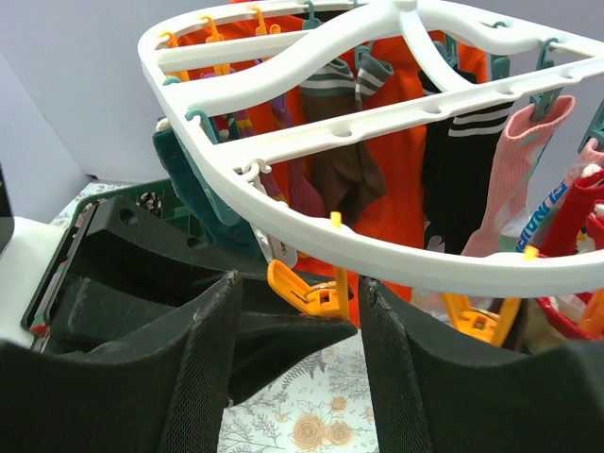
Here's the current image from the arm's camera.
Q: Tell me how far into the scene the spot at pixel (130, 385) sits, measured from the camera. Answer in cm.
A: Approximately 5.4 centimetres.
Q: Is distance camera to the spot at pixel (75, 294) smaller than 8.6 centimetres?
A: No.
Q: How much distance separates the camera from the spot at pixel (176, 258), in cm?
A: It's about 16.1 centimetres away.
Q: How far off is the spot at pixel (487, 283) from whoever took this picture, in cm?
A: 12.8 centimetres or so.
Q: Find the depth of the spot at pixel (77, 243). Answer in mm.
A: 147 millimetres.
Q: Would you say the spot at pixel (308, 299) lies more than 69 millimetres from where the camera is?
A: Yes.
